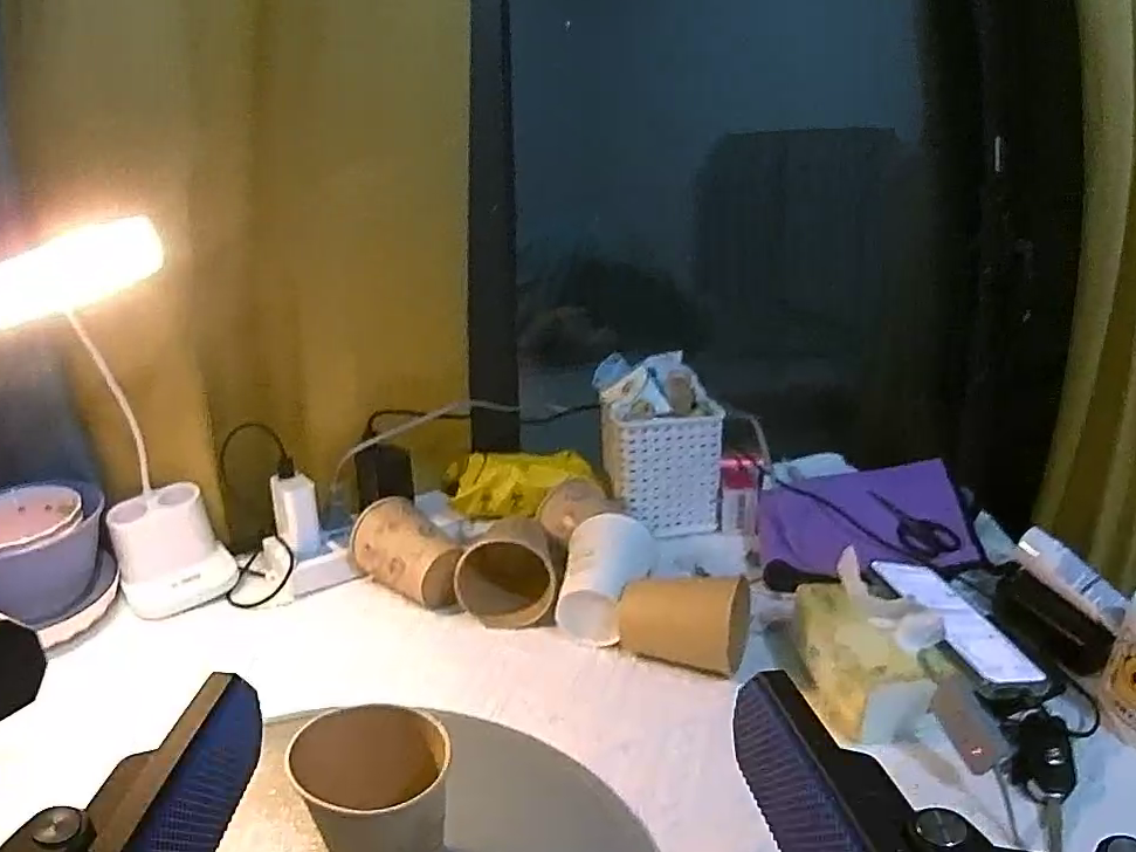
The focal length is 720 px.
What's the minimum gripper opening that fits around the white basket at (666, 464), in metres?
0.101m.

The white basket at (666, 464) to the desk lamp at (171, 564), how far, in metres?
0.442m.

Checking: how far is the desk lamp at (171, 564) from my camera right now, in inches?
22.7in.

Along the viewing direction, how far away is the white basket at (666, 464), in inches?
24.5in.

